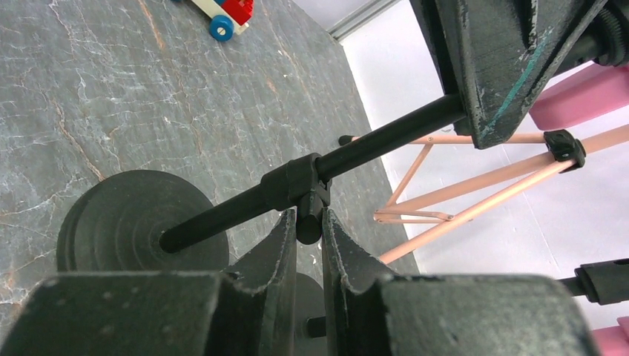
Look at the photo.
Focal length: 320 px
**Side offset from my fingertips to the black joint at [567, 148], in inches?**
right 12.0 in

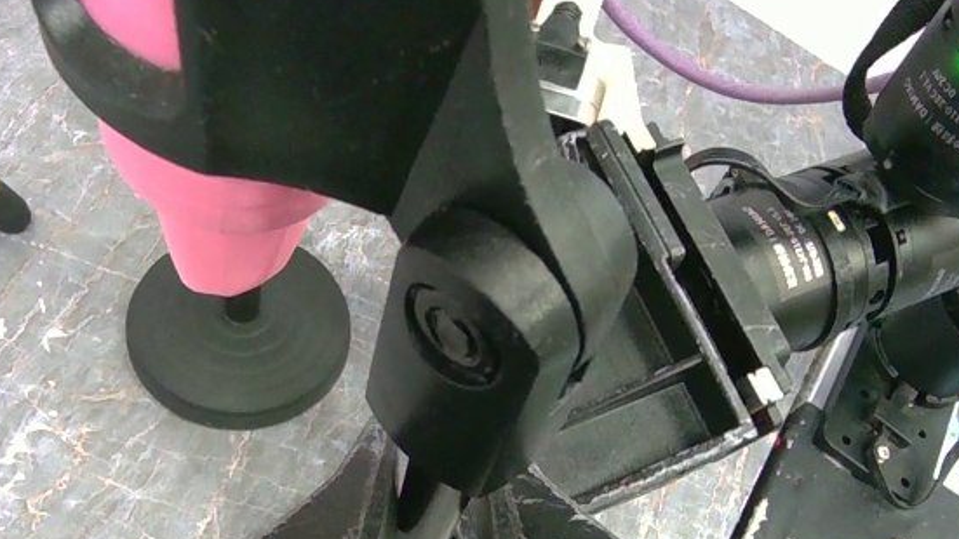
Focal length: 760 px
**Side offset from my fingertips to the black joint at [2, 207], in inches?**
left 8.6 in

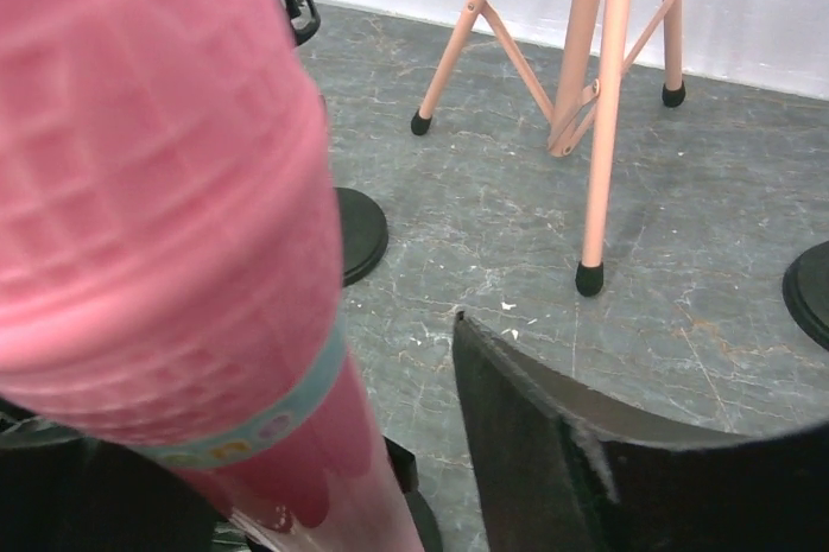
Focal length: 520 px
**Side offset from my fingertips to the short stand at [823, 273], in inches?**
right 13.0 in

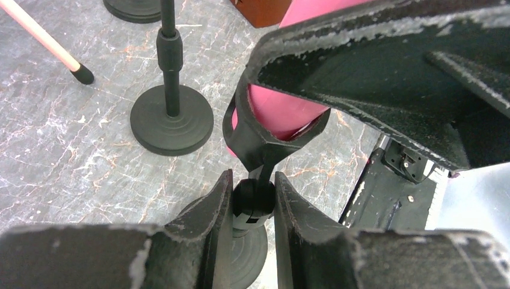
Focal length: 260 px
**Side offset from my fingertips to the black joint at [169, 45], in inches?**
left 3.1 in

